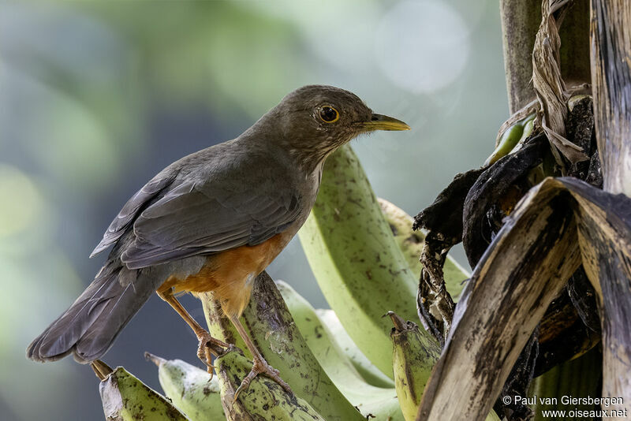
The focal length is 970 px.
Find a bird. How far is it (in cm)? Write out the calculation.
Position in the image: (213, 227)
Edge pixels: (33, 359), (358, 98)
Span in pixels = √((358 - 33)² + (359 - 98)²) = 417 px
Physical span ≈ 20.7 cm
Depth = focal length · physical span / span in pixels = 970 · 20.7 / 417 = 48.2 cm
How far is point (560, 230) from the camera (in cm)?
33.2
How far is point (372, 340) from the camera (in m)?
0.550
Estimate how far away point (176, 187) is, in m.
0.480
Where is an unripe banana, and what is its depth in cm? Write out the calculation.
Position in the image: (358, 257)
Edge pixels: (331, 154), (390, 375)
Span in pixels = √((390 - 331)² + (375 - 154)²) = 229 px
Physical span ≈ 12.9 cm
Depth = focal length · physical span / span in pixels = 970 · 12.9 / 229 = 54.6 cm
